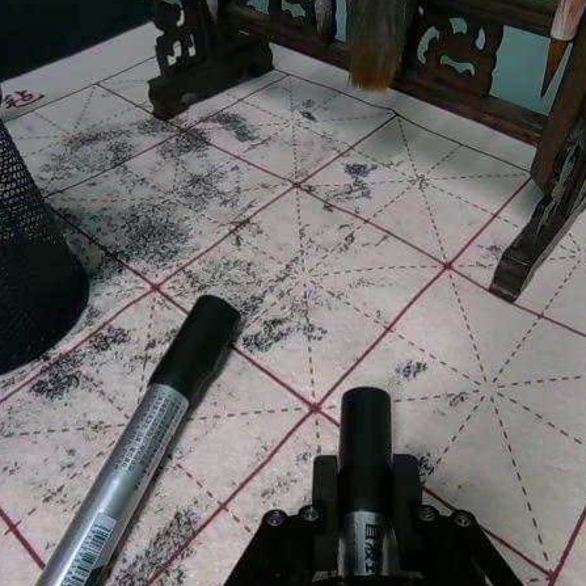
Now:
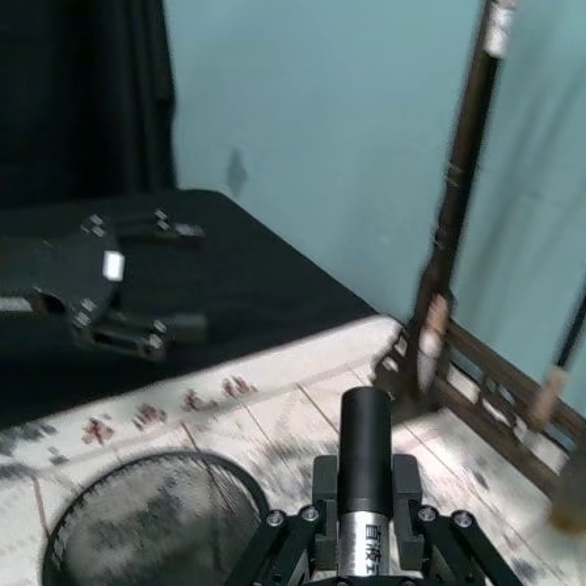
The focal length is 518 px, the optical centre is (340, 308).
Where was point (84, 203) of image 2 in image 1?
out of view
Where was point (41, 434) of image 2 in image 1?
out of view
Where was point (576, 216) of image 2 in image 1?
out of view
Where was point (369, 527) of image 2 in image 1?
moved
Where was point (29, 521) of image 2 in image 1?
out of view
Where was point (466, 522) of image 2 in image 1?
on the gripper
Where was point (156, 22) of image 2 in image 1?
out of view
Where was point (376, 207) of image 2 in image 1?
out of view
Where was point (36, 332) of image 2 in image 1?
out of view
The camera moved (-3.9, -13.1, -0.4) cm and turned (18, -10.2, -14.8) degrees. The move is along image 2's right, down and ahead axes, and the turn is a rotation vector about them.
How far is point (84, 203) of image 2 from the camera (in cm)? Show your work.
Match in image 1: out of view, so can't triangulate
Estimated depth ≈ 70.7 cm
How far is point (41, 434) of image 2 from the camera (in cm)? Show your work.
Match in image 1: out of view, so can't triangulate
Estimated depth ≈ 36.3 cm
